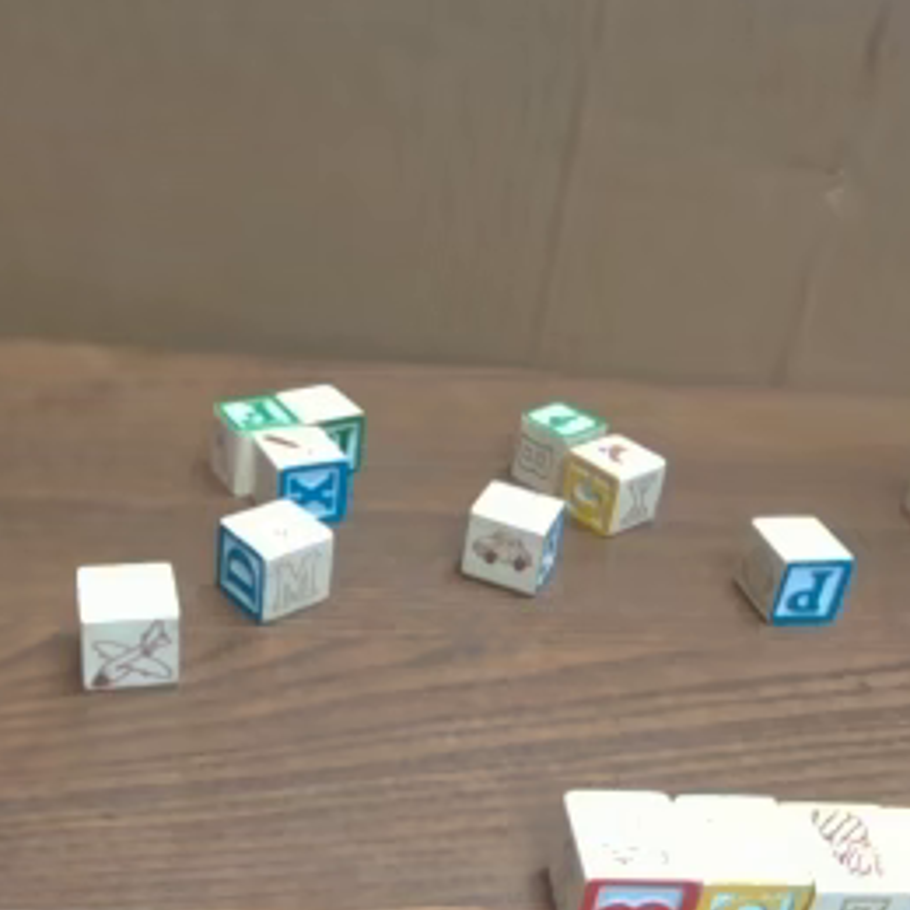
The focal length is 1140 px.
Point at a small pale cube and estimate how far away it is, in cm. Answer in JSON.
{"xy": [516, 526], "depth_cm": 43.2}
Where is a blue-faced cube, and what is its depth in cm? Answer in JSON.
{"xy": [796, 565], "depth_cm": 43.2}
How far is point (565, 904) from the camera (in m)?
0.30
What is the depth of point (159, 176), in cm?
58.0
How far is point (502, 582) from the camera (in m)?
0.45
